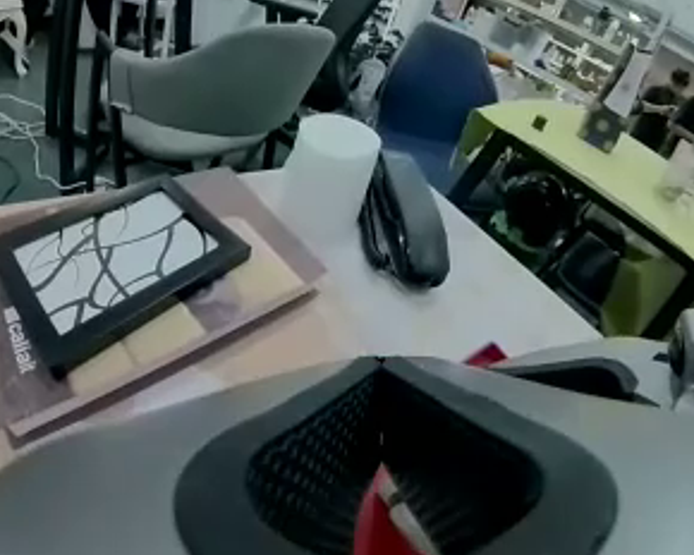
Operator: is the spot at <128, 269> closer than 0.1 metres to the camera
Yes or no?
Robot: no
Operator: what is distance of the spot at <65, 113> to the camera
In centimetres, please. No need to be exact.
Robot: 85 centimetres
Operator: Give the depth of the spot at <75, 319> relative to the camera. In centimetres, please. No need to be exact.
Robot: 19 centimetres
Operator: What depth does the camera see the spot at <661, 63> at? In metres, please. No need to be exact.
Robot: 3.01 metres
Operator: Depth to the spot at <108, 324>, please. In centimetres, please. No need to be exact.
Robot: 19 centimetres
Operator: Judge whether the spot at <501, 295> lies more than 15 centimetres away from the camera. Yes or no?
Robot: yes
